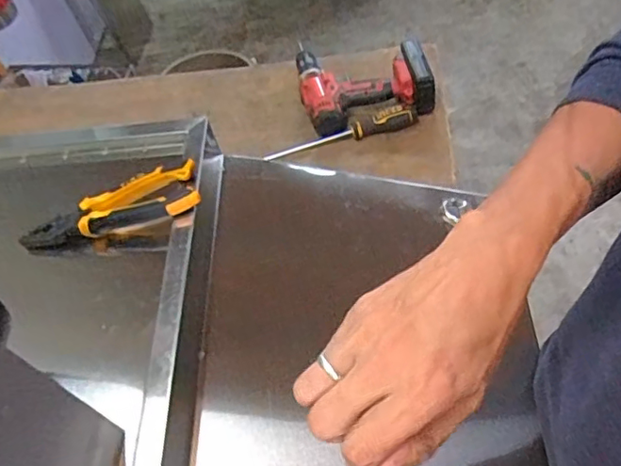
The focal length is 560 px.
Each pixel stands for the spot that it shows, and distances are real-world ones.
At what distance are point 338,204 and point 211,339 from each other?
0.687 feet

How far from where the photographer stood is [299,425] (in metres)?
0.46

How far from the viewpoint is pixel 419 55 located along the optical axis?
2.929 ft

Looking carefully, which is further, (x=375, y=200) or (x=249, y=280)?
(x=375, y=200)

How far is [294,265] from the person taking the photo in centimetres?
56.7

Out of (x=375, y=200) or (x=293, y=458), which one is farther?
(x=375, y=200)

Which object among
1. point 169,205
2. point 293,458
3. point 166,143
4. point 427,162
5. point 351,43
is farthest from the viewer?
point 351,43

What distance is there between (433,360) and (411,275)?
5.7 cm

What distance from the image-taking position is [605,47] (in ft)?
1.27

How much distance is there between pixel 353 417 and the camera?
0.906 feet

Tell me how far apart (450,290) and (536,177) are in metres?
0.11

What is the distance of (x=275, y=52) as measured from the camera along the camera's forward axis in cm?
226.7

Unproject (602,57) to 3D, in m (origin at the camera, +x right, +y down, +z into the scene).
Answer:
(0.205, -0.122, 0.382)

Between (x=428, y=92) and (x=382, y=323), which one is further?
(x=428, y=92)

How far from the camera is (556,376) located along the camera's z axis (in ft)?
1.41

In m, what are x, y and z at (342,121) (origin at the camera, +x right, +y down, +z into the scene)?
(0.054, -0.173, 0.897)

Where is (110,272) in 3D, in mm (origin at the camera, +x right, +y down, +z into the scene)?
(-199, 42, 589)

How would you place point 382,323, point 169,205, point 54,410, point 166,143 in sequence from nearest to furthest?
point 382,323
point 54,410
point 169,205
point 166,143

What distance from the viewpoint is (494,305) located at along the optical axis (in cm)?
28.9

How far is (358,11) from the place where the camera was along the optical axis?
2327mm

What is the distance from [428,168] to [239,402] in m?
0.50

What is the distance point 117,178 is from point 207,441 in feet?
0.98

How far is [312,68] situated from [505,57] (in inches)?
55.40
